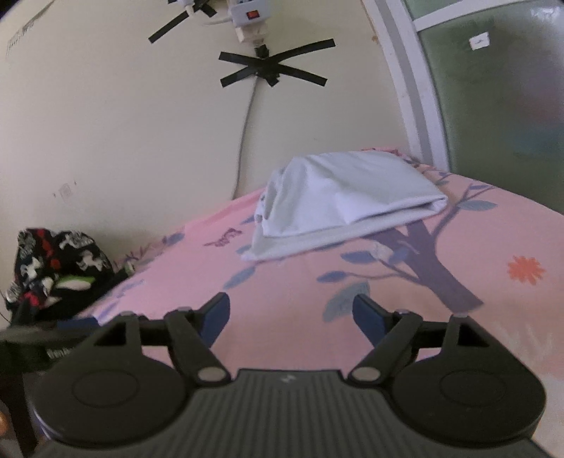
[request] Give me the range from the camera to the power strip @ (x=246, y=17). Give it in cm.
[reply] 32.6 cm
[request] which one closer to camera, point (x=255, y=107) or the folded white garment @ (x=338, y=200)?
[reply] The folded white garment @ (x=338, y=200)
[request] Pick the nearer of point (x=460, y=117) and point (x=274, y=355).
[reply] Point (x=274, y=355)
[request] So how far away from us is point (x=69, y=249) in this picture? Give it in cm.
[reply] 37.1 cm
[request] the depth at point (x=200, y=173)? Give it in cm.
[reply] 48.4 cm
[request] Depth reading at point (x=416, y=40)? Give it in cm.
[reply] 33.2 cm
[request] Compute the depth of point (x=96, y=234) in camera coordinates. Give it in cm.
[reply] 48.2 cm
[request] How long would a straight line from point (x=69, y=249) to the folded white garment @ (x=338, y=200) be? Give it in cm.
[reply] 48.9 cm
